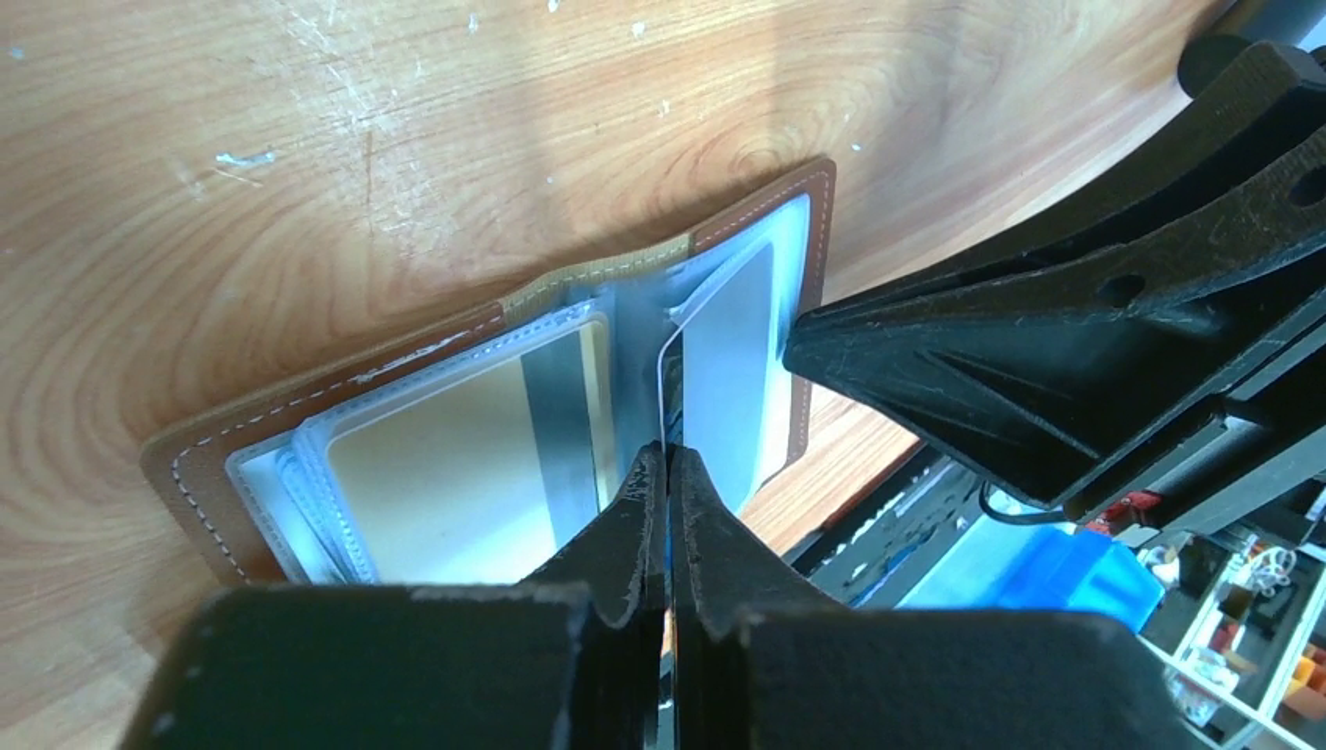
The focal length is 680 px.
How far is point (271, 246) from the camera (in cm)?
9.7
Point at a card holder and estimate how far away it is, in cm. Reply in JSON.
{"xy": [421, 464], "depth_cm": 12.1}
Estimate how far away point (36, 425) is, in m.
0.088
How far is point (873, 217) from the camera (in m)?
0.203
